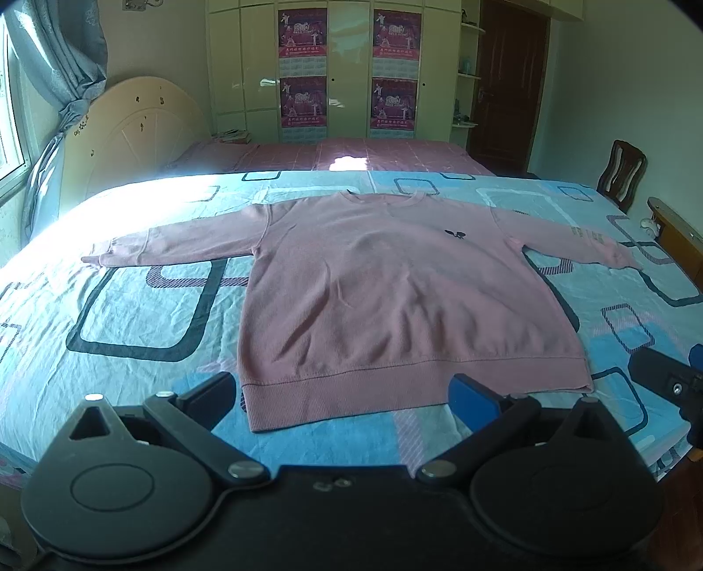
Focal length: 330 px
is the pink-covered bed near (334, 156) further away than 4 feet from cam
Yes.
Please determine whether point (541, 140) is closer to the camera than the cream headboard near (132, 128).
No.
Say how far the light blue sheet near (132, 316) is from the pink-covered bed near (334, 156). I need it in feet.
5.1
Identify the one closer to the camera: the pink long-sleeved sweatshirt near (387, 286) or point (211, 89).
pink long-sleeved sweatshirt near (387, 286)
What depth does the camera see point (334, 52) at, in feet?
6.8
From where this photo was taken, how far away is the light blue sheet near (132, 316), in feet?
1.4
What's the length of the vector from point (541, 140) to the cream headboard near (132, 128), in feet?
12.7
